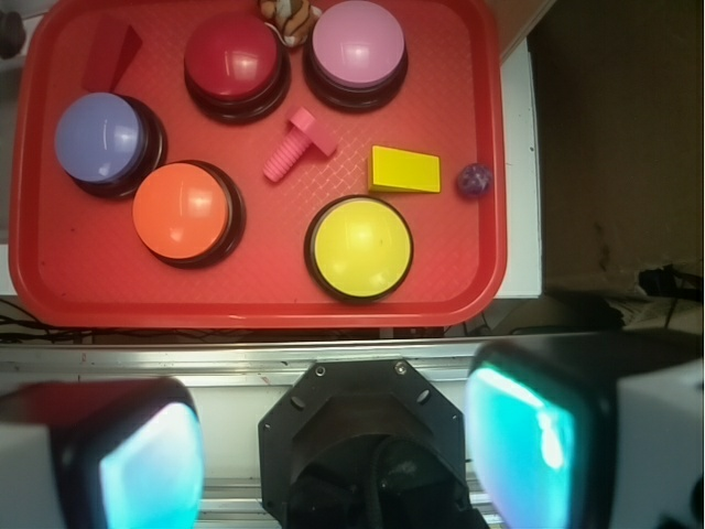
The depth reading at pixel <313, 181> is 29.9 cm.
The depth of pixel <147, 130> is 27.6 cm.
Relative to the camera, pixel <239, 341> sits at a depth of 29.4 cm.
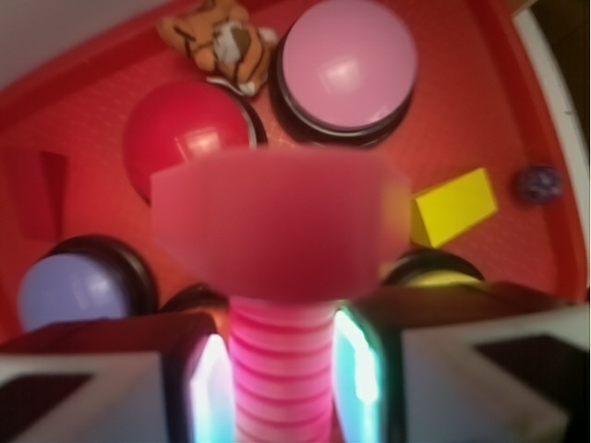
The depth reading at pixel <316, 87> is 16.1 cm.
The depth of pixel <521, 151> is 19.2 cm.
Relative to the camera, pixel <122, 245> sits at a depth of 19.5 cm.
